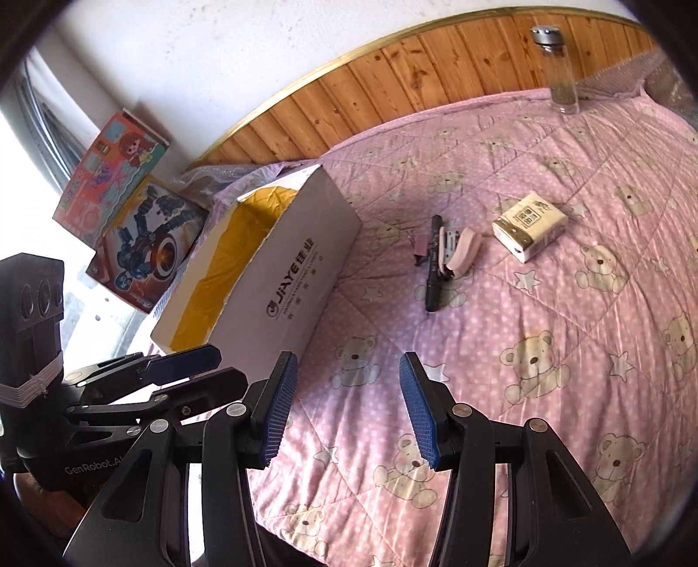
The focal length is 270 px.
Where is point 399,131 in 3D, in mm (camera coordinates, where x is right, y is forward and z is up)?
(129, 560, 381)

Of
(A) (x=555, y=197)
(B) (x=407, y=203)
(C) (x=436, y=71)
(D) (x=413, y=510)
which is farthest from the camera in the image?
(C) (x=436, y=71)

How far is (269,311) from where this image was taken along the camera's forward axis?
0.28 metres

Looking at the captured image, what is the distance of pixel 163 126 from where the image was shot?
717mm

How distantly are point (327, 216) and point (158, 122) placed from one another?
0.96m

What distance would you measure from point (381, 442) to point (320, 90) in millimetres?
738

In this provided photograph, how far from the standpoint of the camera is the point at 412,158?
45.7cm

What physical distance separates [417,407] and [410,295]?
0.21 meters

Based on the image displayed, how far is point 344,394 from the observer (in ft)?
0.85

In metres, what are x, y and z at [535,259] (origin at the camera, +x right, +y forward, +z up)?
(0.196, 0.228, 0.031)

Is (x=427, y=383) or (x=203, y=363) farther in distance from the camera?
(x=203, y=363)

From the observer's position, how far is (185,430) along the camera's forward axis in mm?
71

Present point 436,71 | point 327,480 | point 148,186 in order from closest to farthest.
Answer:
point 327,480 < point 436,71 < point 148,186

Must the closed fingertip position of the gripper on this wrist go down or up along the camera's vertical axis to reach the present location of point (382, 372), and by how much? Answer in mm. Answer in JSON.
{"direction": "down", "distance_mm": 45}

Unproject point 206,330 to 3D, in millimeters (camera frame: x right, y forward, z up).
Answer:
(-251, 434, -74)

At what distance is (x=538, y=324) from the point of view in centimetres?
19.4

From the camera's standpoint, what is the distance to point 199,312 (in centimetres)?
42.5

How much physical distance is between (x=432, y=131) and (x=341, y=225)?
0.34 metres

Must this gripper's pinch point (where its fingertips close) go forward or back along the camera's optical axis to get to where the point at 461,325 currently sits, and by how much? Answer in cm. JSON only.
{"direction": "forward", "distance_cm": 11.0}

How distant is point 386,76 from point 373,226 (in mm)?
416

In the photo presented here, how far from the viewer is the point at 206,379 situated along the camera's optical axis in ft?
0.40

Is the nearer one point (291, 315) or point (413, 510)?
point (413, 510)

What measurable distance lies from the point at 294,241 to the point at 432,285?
0.530 ft

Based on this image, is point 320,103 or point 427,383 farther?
point 320,103

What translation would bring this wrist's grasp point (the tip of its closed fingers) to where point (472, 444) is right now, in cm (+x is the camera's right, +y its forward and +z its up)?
(3.5, -6.9, -0.7)

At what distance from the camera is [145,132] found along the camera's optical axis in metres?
0.68

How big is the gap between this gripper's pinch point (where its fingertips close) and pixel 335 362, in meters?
0.17
